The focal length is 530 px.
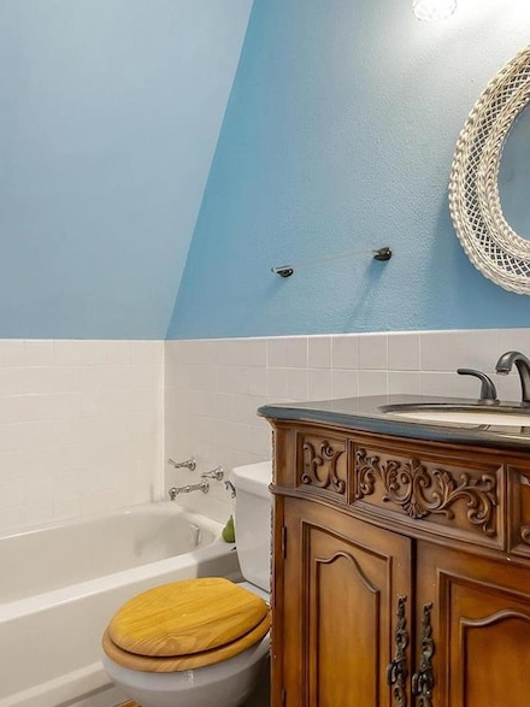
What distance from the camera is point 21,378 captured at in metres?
2.48

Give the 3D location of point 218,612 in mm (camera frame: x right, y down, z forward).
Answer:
(-128, 727, 1519)

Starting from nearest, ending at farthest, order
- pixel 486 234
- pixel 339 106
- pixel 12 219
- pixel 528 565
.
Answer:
pixel 528 565 < pixel 486 234 < pixel 339 106 < pixel 12 219

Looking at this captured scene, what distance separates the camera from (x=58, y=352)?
8.49ft

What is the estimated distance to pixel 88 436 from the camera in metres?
2.69

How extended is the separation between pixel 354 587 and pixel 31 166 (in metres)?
1.87

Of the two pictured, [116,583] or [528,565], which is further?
[116,583]

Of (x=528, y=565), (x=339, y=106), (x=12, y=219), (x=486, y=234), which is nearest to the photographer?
(x=528, y=565)

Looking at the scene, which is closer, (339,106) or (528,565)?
(528,565)

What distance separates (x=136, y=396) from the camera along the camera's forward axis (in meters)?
2.84

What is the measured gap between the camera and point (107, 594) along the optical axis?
190 cm

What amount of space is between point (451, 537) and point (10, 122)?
1.96 meters

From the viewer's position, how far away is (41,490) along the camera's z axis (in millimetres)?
2546

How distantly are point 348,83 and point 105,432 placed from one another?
1.95 m

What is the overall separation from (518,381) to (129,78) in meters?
1.75

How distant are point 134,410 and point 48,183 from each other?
1.20m

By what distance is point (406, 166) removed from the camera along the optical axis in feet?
5.22

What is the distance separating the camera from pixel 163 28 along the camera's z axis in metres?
1.98

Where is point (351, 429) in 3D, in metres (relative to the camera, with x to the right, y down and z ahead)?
(0.17, 0.15, 1.02)

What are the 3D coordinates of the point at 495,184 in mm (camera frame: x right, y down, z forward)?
(590, -431, 1327)

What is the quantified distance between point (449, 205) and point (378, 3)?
750mm

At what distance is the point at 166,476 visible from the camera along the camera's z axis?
2.93m

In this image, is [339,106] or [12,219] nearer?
[339,106]
